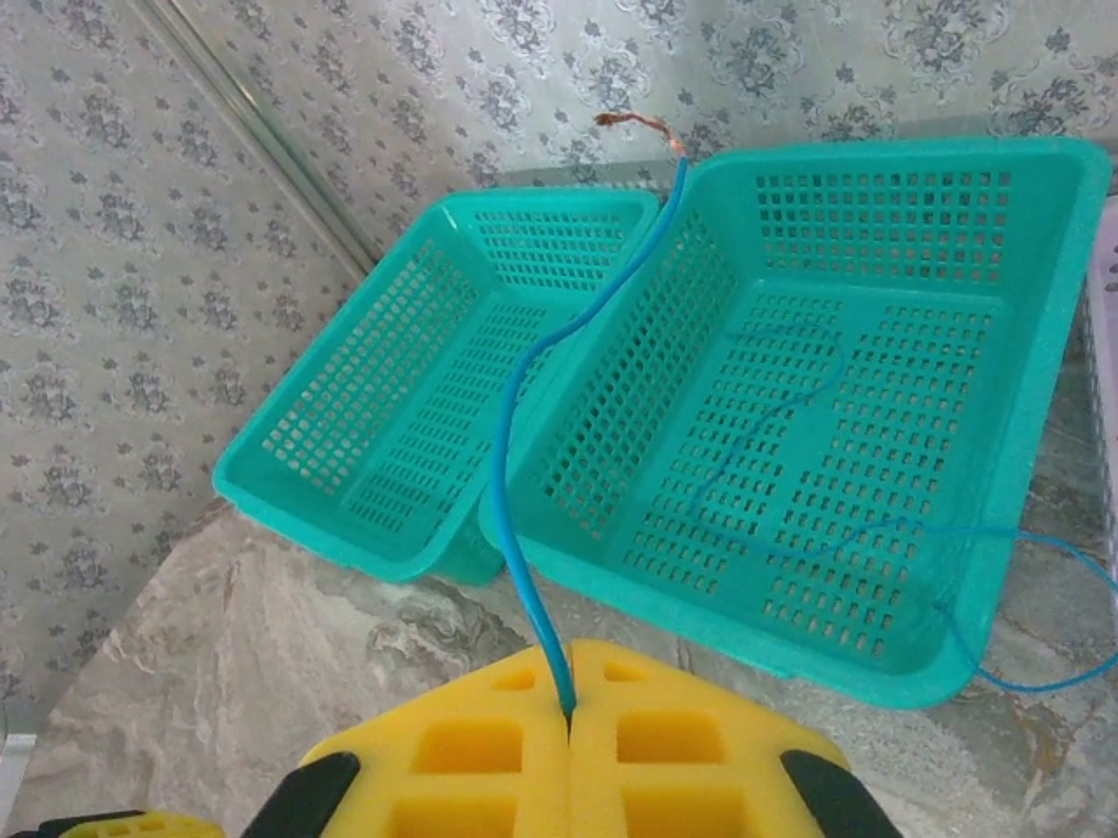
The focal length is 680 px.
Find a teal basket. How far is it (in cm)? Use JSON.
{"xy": [921, 261], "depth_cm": 47.9}
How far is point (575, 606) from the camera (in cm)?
46.0
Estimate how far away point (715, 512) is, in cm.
45.7
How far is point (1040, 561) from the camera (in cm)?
36.3
